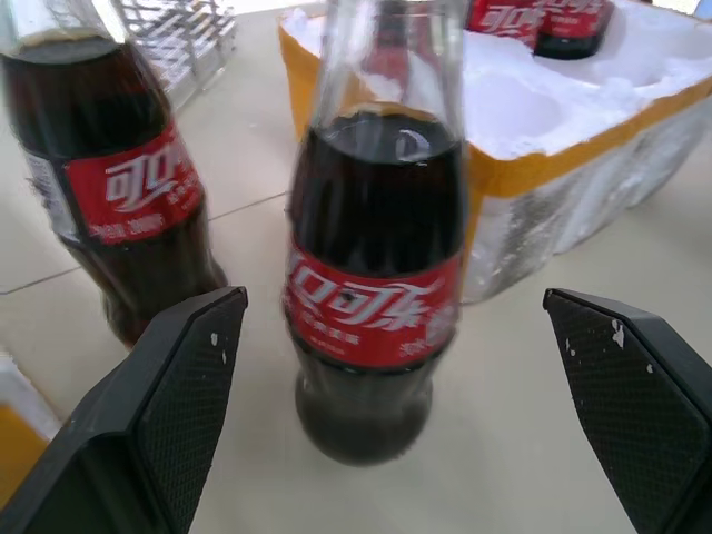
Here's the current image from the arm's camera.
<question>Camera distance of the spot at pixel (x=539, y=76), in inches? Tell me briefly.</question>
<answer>Measured from the camera, the spot at pixel (x=539, y=76) is 9 in away.</answer>
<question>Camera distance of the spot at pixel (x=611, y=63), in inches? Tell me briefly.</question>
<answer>Measured from the camera, the spot at pixel (x=611, y=63) is 12 in away.</answer>
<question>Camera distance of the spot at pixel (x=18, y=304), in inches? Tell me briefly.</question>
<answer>Measured from the camera, the spot at pixel (x=18, y=304) is 10 in away.</answer>
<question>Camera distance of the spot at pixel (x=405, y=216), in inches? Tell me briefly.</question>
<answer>Measured from the camera, the spot at pixel (x=405, y=216) is 4 in away.</answer>
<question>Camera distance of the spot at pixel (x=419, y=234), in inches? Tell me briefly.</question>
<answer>Measured from the camera, the spot at pixel (x=419, y=234) is 4 in away.</answer>
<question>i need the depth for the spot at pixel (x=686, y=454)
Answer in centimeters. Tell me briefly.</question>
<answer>The spot at pixel (x=686, y=454) is at a depth of 6 cm.</answer>
